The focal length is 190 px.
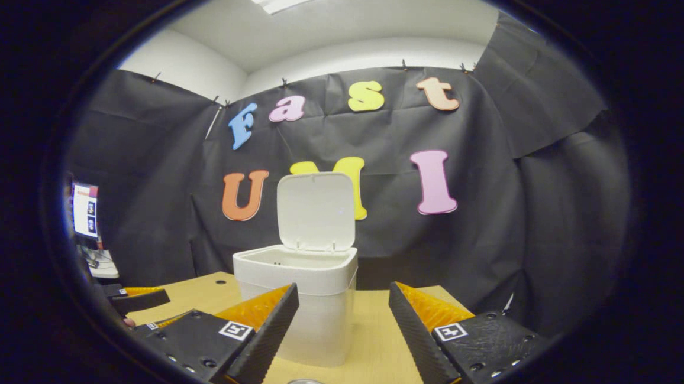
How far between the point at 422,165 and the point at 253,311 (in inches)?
30.51

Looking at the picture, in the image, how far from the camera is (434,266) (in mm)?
657

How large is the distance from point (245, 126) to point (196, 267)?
113.5 cm

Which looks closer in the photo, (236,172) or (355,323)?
(355,323)

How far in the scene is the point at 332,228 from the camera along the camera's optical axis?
16.76 inches

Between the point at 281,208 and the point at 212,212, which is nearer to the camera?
the point at 281,208

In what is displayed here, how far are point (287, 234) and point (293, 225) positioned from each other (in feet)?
0.102

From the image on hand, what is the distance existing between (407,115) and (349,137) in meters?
0.306

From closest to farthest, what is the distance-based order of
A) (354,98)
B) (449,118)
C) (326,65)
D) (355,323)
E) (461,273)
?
1. (355,323)
2. (461,273)
3. (449,118)
4. (354,98)
5. (326,65)

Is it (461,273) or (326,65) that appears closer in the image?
(461,273)

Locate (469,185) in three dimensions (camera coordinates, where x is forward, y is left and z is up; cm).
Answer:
(65.2, -52.4, 3.9)

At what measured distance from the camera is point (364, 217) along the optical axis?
2.493ft

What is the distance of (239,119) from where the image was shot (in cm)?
108.9

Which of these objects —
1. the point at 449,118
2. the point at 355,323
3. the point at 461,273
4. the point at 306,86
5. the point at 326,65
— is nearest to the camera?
the point at 355,323

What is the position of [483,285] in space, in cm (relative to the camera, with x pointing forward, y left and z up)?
(55.1, -62.4, -45.4)

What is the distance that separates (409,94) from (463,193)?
629 millimetres

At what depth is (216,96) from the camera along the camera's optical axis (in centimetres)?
117.8

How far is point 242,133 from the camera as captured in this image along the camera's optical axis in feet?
3.419

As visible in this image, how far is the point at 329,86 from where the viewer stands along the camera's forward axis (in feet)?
3.242

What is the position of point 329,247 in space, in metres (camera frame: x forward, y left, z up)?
(0.422, 0.030, -0.145)

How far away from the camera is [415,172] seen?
73.7cm

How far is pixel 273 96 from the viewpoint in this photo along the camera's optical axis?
1.085 meters

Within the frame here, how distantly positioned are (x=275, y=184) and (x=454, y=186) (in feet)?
2.687
